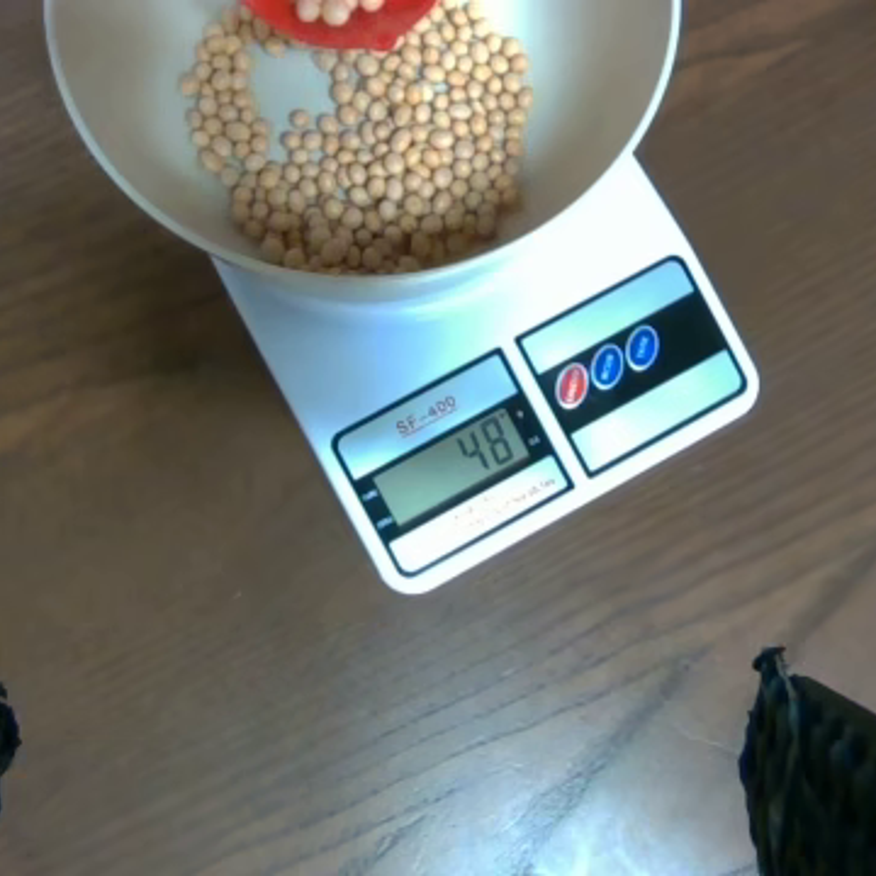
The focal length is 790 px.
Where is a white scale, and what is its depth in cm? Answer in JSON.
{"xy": [487, 405], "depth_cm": 27.3}
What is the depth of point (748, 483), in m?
0.287
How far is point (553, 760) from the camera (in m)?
0.272
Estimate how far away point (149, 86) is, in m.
0.240
